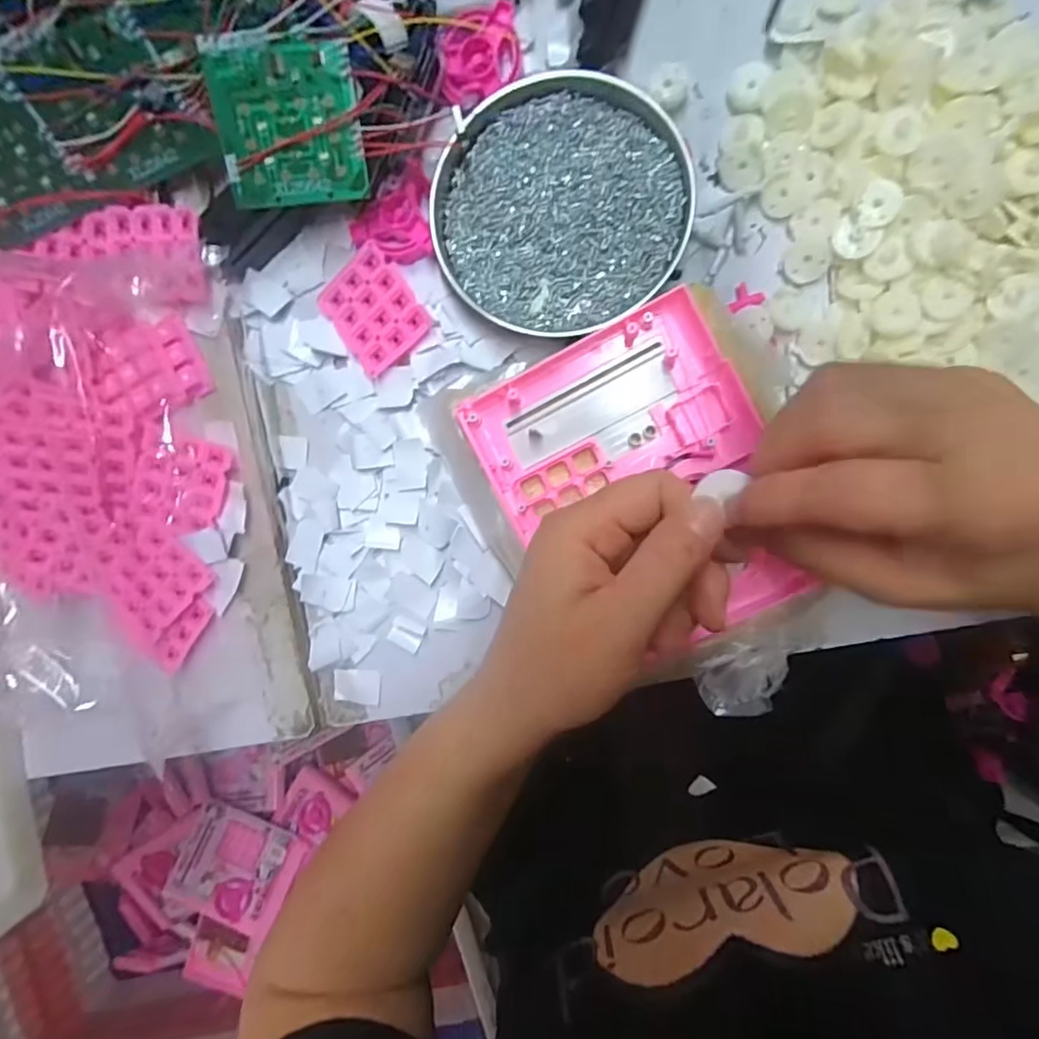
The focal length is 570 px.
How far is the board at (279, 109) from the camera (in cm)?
29.0
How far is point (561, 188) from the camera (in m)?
0.300
